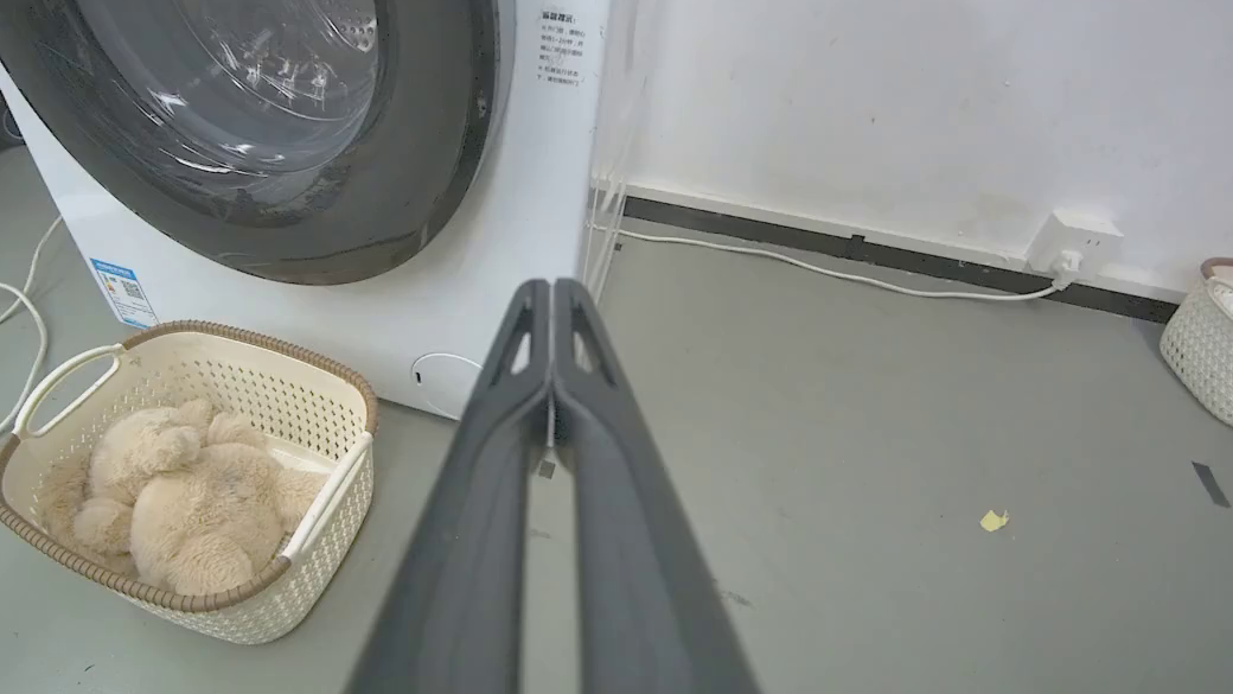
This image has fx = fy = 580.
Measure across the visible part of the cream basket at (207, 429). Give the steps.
Actual size ~ 25.5 cm
Edge pixels: (124, 597), (255, 334)
Apparent size = sqrt((255 - 124)**2 + (597 - 334)**2) = 294 px
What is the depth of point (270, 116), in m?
0.548
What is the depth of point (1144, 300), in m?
0.877
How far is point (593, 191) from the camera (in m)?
0.471
